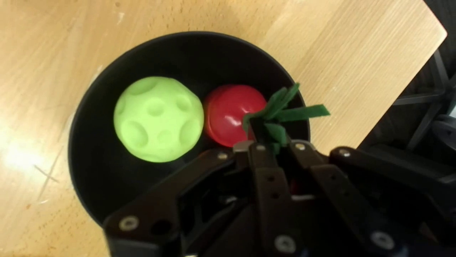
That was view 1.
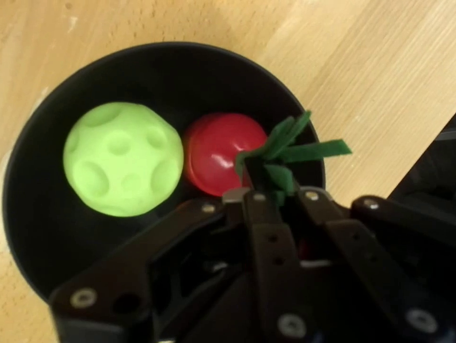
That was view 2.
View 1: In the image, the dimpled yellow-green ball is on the left.
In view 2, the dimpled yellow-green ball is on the left.
